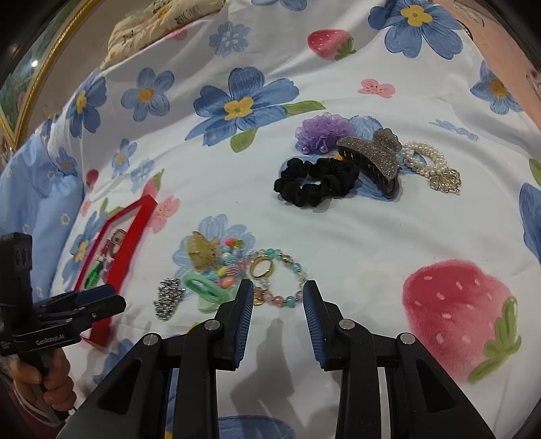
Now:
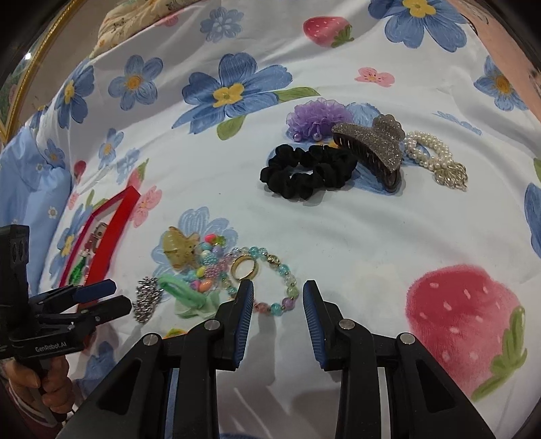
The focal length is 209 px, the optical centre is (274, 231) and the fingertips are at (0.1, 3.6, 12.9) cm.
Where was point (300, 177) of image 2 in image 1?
[309, 187]
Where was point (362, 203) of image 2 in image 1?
[364, 209]
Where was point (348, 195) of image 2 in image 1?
[352, 202]
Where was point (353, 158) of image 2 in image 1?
[356, 169]
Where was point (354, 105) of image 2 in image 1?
[357, 118]
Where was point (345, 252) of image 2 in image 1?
[349, 252]
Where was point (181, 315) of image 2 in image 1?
[204, 310]
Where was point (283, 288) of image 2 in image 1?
[296, 283]
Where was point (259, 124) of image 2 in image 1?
[269, 138]
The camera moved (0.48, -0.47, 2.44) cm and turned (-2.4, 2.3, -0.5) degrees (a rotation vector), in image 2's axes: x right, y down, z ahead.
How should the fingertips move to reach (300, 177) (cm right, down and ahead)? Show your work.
Same point in image 1: (309, 187)
Lens distortion: small
Without the rotation = (309, 187) rotated by (2.4, -2.3, 0.5) degrees = (301, 178)
Disparity in x = 301 - 300 = 1 px, too small to triangulate
Estimated depth ≈ 16.9 cm
Right of the camera ≈ 2.1 cm
Down from the camera ≈ -4.6 cm
From the fingertips = (right, down, depth) - fingertips = (2.1, -4.6, 16.9) - (0.1, 3.6, 12.9) = (2.0, -8.2, 4.0) cm
Would closing now pinch that exact spot? no
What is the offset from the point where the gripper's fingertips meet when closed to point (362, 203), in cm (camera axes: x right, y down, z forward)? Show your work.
Same point in image 1: (364, 209)
Lens distortion: small
Without the rotation = (364, 209) rotated by (2.4, -2.3, 0.5) degrees = (355, 201)
Disparity in x = 355 - 362 = -7 px, too small to triangulate
Estimated depth ≈ 15.7 cm
Right of the camera ≈ 7.1 cm
Down from the camera ≈ -2.3 cm
From the fingertips = (right, down, depth) - fingertips = (7.1, -2.3, 15.7) - (0.1, 3.6, 12.9) = (7.0, -5.9, 2.8) cm
Would closing now pinch that exact spot? no
